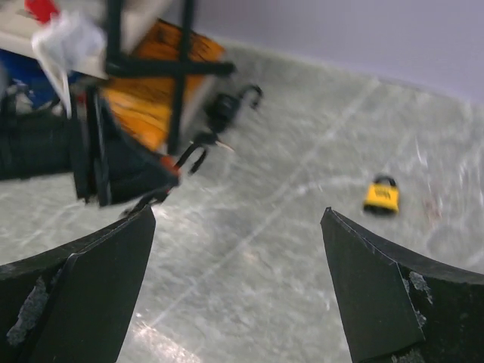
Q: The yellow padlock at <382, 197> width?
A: 5cm
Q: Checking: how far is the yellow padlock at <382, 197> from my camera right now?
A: 45cm
